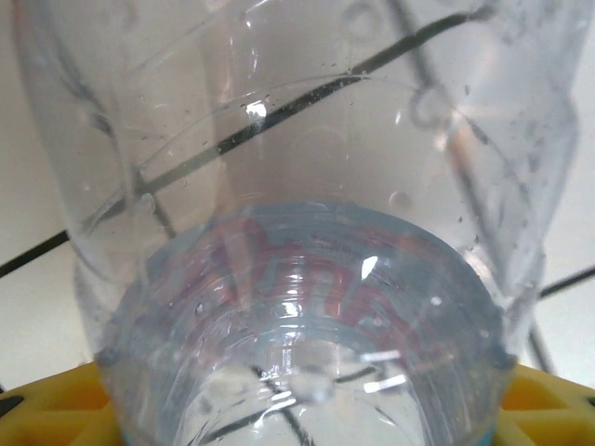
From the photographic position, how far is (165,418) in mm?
74

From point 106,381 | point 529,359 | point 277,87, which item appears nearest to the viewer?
point 106,381

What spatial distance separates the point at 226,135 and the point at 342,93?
0.129 feet

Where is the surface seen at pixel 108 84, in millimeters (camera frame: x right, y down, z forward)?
(-59, -44, 115)

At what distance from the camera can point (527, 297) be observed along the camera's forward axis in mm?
133

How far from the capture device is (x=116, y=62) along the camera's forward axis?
0.113 metres

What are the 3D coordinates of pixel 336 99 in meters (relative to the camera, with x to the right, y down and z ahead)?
(0.013, -0.039, 0.116)

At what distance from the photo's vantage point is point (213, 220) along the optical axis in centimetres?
12.6

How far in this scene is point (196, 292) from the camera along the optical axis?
12.8 centimetres

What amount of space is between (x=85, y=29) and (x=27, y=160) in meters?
0.048

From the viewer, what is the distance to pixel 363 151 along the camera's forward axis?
0.392 ft

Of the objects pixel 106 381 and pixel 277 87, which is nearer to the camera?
pixel 106 381

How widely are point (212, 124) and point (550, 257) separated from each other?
0.414 feet

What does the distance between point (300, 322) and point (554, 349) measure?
99 millimetres

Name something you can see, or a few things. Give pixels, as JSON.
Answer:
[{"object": "clear bottle", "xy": [297, 186]}]

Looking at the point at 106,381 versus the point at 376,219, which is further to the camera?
the point at 376,219

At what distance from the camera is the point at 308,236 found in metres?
0.124

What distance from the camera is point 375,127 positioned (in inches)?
4.62
